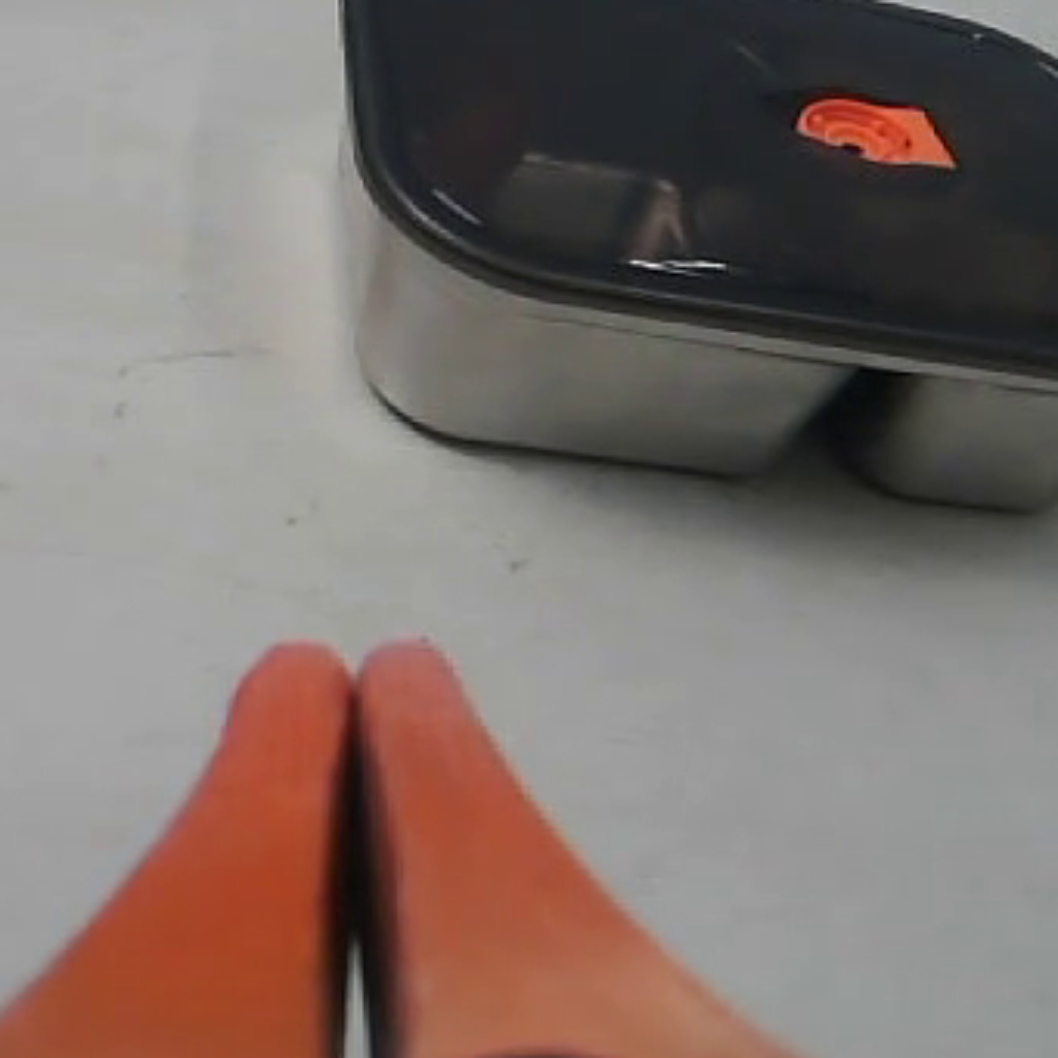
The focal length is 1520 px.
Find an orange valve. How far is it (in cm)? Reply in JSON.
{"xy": [885, 134], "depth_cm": 38.7}
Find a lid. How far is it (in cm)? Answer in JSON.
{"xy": [618, 131], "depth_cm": 35.7}
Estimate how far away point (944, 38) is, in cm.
43.9
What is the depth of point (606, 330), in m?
0.325
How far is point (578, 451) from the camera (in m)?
0.362
